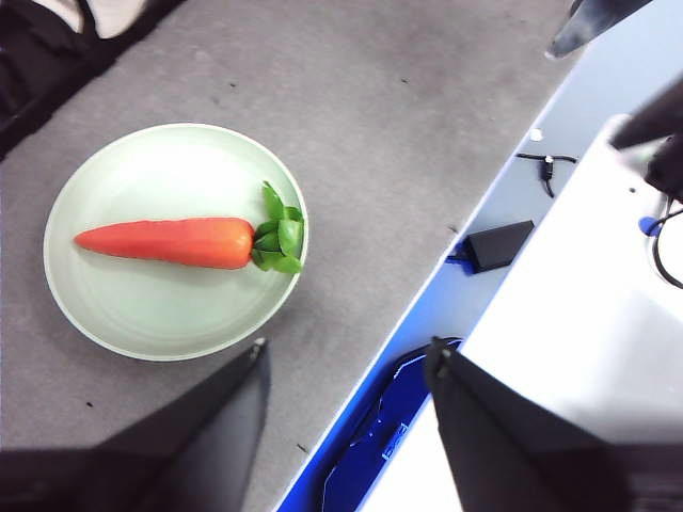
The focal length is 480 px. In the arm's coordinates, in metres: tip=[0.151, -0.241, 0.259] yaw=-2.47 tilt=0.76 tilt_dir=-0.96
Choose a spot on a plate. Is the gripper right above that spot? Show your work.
Plate: pixel (161, 309)
Going straight down, the gripper lands at: (331, 423)
Gap right in the picture: about -0.135 m
Gap up in the picture: about 0.084 m
Picture right, in the arm's axes = (cos(yaw), sin(yaw)) = (cos(-2.47), sin(-2.47)) = (-0.783, -0.622)
Picture up, in the arm's axes = (-sin(yaw), cos(yaw)) = (0.622, -0.783)
Move = gap right * picture right + gap up * picture up = -0.135 * (-0.783, -0.622) + 0.084 * (0.622, -0.783) = (0.158, 0.018) m
New position = tip + move = (0.151, -0.241) + (0.158, 0.018) = (0.309, -0.223) m
Distance to move = sqrt(0.158^2 + 0.018^2) = 0.159 m
Lined up (within 0.02 m)? 0.159 >= 0.02, so no
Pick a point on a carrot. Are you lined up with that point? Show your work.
Carrot: pixel (170, 242)
Going straight down, the gripper lands at: (331, 423)
Gap right in the picture: about -0.125 m
Gap up in the picture: about 0.129 m
Picture right, in the arm's axes = (cos(yaw), sin(yaw)) = (cos(-2.47), sin(-2.47)) = (-0.783, -0.622)
Picture up, in the arm's axes = (-sin(yaw), cos(yaw)) = (0.622, -0.783)
Move = gap right * picture right + gap up * picture up = -0.125 * (-0.783, -0.622) + 0.129 * (0.622, -0.783) = (0.178, -0.023) m
New position = tip + move = (0.151, -0.241) + (0.178, -0.023) = (0.329, -0.264) m
Distance to move = sqrt(0.178^2 + (-0.023)^2) = 0.179 m
Lined up (within 0.02 m)? 0.179 >= 0.02, so no
